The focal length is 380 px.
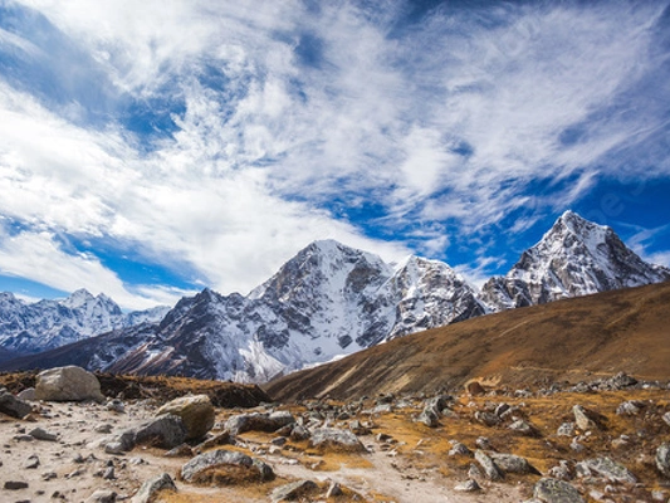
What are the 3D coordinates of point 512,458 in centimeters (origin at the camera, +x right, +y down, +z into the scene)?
(740, 869, 1594)

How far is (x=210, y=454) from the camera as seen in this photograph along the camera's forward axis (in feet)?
42.3

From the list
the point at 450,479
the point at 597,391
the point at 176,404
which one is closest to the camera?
the point at 450,479

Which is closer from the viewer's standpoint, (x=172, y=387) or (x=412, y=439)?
(x=412, y=439)

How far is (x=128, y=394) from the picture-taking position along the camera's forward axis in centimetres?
4379

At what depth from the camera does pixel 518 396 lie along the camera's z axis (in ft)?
118

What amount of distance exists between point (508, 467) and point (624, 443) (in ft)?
22.1

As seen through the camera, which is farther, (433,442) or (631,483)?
(433,442)

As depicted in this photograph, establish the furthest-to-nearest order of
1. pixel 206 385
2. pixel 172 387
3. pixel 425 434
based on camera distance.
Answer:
pixel 206 385
pixel 172 387
pixel 425 434

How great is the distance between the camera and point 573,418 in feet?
71.6

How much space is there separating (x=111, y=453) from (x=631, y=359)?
85091mm

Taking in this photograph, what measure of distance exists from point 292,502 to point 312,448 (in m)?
7.37

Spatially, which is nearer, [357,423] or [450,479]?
[450,479]

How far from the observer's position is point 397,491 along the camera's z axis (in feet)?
42.4

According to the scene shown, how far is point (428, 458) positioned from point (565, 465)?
18.2ft

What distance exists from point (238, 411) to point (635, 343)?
81.9 m

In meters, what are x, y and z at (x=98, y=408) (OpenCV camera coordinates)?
(-17.52, 11.61, 27.41)

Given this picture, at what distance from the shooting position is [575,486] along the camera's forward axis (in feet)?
46.3

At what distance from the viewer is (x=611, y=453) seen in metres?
17.6

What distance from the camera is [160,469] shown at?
12.8 m

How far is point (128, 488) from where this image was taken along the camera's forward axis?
10.9 m

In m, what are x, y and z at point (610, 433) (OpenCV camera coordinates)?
(13.79, 9.14, 19.21)

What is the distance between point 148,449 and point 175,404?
3.37 meters
